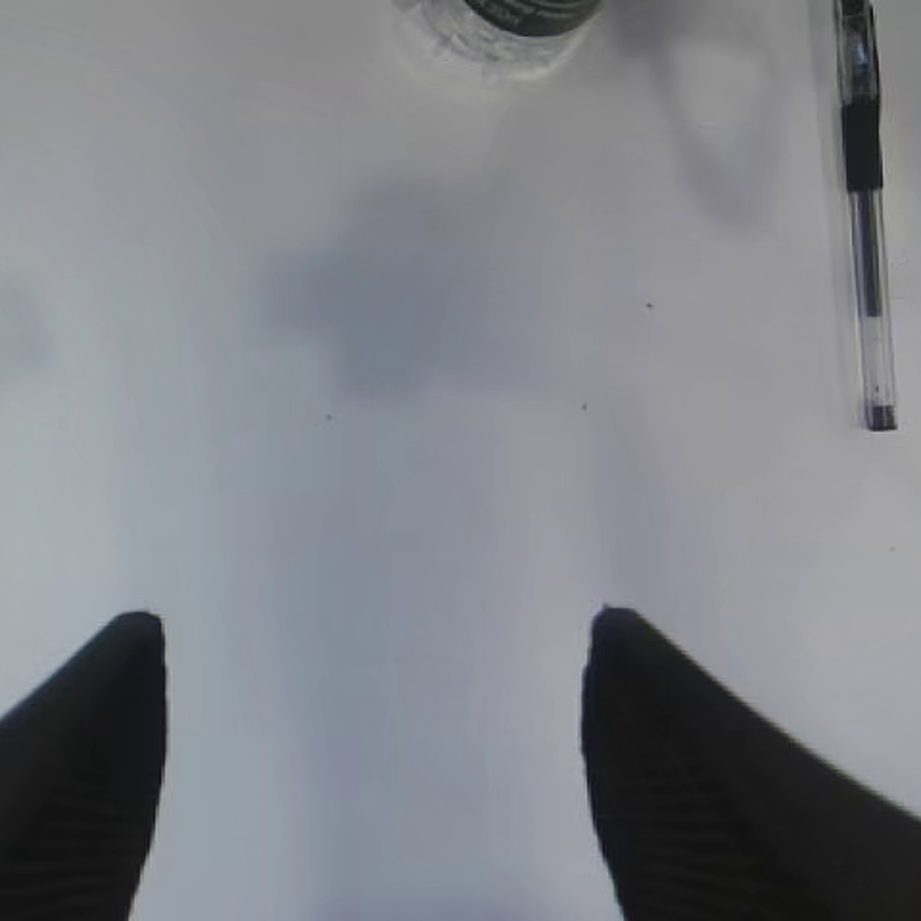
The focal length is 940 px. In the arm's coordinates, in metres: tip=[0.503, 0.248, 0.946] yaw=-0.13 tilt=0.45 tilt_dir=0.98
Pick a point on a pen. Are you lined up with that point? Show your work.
Pen: pixel (872, 296)
Spot straight below the gripper: (250, 551)
Gap right in the image ~ 0.213 m
Gap up in the image ~ 0.087 m
Image right, in the arm's axes = (cos(yaw), sin(yaw)) = (cos(-0.13), sin(-0.13)) = (0.992, -0.130)
Image up, in the arm's axes = (-sin(yaw), cos(yaw)) = (0.130, 0.992)
Move = gap right * image right + gap up * image up = 0.213 * (0.992, -0.130) + 0.087 * (0.130, 0.992) = (0.223, 0.059) m
Goal = tip + move = (0.503, 0.248) + (0.223, 0.059) = (0.726, 0.307) m
Length of the move = sqrt(0.223**2 + 0.059**2) = 0.231 m
Lined up (within 0.02 m)? 0.231 >= 0.02, so no
